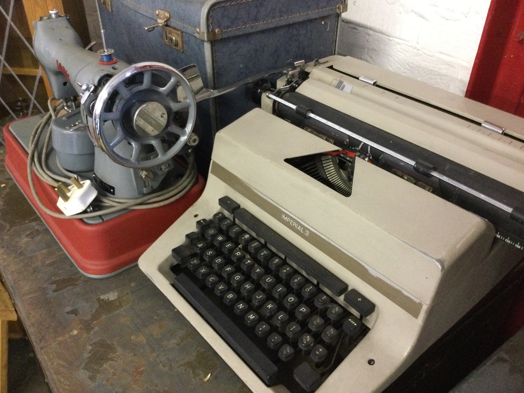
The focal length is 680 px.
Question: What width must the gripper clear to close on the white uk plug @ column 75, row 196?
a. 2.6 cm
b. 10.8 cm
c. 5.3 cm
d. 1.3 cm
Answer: c. 5.3 cm

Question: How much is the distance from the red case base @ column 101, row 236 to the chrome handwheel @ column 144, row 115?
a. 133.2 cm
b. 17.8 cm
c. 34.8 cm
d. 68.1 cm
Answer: b. 17.8 cm

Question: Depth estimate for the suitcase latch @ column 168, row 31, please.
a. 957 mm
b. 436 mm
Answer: a. 957 mm

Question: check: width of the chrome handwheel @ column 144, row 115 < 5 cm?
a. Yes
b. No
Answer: b. No

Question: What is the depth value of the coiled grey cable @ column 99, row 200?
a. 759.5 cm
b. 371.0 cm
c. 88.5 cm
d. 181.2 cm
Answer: c. 88.5 cm

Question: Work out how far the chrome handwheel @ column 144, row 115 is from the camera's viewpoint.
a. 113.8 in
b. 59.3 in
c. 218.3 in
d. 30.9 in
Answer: d. 30.9 in

